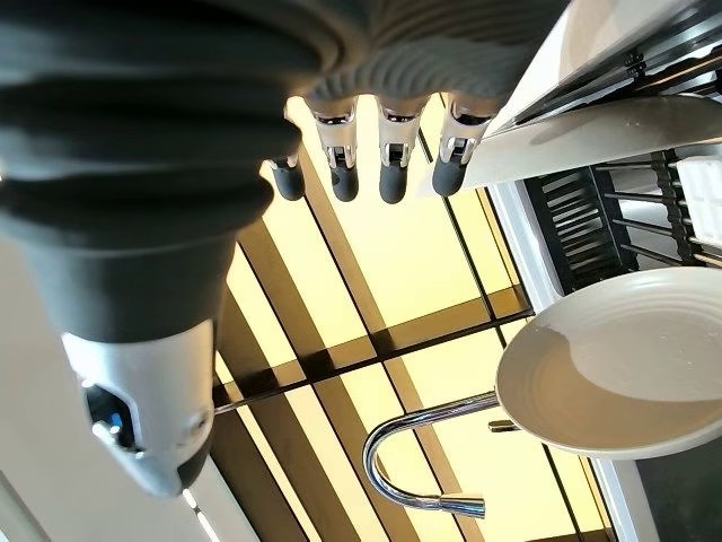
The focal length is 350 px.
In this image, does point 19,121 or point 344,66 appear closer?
point 19,121

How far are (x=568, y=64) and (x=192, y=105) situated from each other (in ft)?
0.53

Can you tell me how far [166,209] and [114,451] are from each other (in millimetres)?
49

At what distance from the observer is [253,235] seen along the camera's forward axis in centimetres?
93.9

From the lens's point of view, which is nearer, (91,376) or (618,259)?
(91,376)

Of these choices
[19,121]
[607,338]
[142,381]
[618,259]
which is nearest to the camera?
[19,121]

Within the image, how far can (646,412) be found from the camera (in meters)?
0.24

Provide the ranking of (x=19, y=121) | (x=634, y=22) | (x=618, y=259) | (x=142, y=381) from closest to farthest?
(x=19, y=121) → (x=142, y=381) → (x=634, y=22) → (x=618, y=259)

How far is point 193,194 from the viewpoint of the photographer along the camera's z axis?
0.177ft

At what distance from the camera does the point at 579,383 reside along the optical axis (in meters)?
0.30

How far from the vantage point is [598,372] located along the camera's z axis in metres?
0.29

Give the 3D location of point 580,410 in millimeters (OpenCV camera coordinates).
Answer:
(179, 92, 271)

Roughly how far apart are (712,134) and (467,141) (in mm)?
106

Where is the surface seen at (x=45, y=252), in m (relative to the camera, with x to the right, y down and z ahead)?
(-0.041, -0.005, 0.049)

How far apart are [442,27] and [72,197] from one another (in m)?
0.07

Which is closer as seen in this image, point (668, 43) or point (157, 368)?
point (157, 368)

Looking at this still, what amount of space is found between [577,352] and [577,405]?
61 millimetres

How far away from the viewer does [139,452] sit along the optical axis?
2.72 inches

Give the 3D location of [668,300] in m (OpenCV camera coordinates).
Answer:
(0.266, 0.009, 0.292)

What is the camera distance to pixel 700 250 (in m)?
0.30

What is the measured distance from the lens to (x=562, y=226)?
50.3cm

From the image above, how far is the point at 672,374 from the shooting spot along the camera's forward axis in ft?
0.82

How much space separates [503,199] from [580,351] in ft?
1.04
